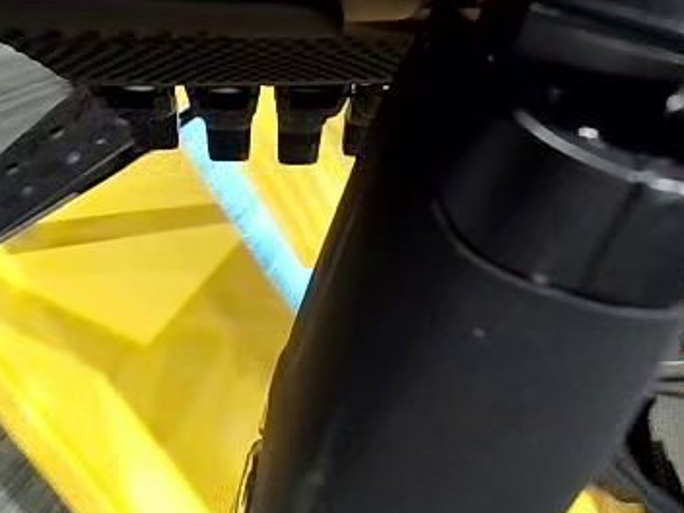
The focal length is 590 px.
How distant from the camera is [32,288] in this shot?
579 mm

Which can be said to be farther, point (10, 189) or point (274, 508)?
point (10, 189)

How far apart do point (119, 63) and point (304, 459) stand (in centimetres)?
5.4

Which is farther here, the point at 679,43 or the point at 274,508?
the point at 274,508

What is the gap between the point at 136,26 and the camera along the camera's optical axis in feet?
0.187

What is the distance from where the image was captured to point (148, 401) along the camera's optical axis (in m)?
0.653

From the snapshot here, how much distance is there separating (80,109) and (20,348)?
0.293 metres

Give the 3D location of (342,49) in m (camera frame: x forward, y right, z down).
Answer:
(0.066, 0.000, -0.024)

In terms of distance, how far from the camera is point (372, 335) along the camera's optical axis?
6.0cm

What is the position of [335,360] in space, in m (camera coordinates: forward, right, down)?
(0.065, -0.001, 0.011)

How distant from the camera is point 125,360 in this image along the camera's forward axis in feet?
2.116

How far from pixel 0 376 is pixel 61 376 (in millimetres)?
61

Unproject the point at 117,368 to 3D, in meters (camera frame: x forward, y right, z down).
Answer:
(0.633, -0.245, 0.122)

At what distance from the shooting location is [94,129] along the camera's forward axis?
37.7 centimetres

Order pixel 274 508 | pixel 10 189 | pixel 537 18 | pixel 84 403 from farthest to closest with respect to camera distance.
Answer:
pixel 84 403, pixel 10 189, pixel 274 508, pixel 537 18

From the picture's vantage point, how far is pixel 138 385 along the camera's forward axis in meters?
0.649

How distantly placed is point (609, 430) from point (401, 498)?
0.022 meters

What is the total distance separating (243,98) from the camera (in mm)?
153

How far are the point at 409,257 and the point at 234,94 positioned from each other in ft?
0.347

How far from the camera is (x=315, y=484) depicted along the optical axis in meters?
0.071

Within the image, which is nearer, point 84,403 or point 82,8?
point 82,8

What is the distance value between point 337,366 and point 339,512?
0.019 metres

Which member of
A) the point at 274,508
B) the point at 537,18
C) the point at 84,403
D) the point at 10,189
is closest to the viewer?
the point at 537,18
